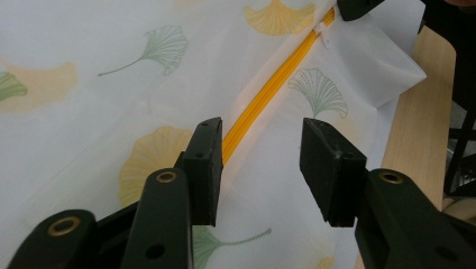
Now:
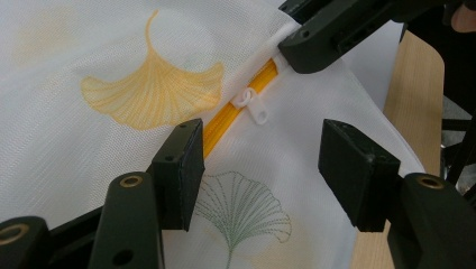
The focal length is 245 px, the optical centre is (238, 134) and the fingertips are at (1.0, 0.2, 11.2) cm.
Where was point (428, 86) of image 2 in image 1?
[441, 67]
